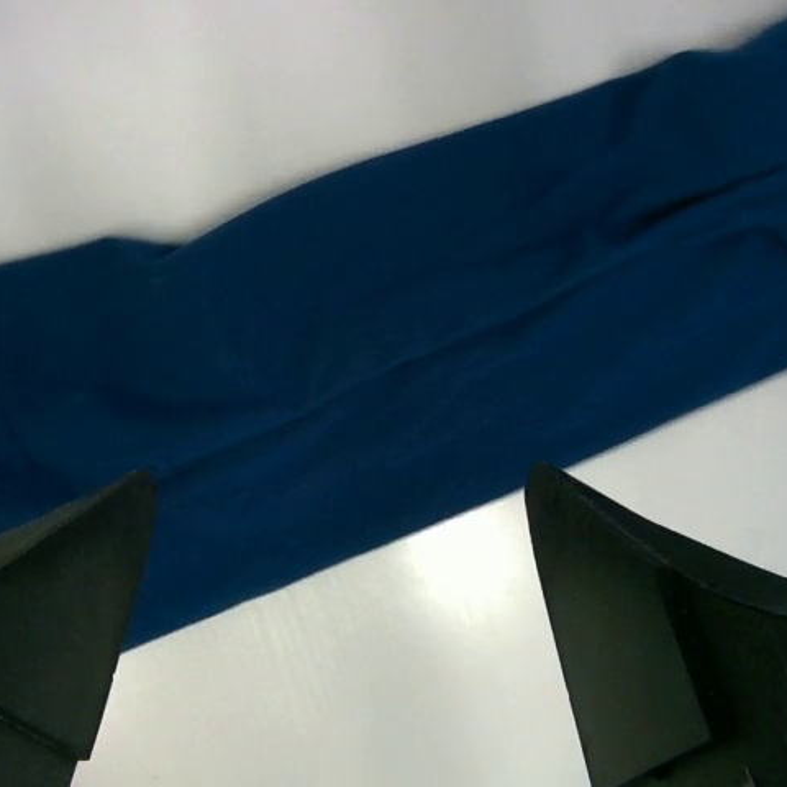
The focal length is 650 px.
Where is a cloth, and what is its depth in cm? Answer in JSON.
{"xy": [343, 369], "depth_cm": 30.5}
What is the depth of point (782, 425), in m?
0.379
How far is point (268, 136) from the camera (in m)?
0.300
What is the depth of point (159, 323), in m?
0.290
